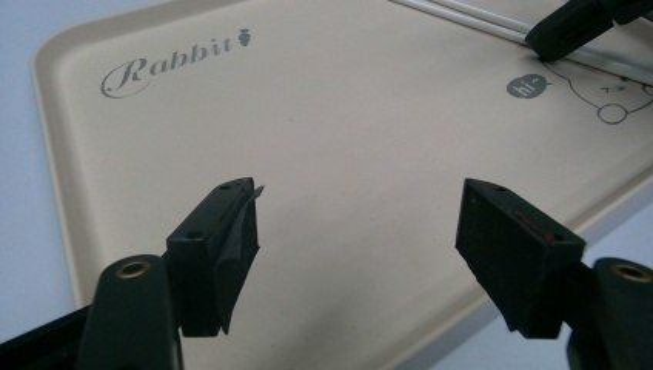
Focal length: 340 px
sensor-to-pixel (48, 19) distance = 24.4 cm
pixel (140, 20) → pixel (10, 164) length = 12.5 cm
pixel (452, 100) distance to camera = 20.7 cm
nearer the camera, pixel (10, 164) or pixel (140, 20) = pixel (10, 164)
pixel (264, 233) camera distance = 15.6 cm
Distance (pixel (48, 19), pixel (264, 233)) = 24.3 cm
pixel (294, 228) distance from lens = 15.8 cm
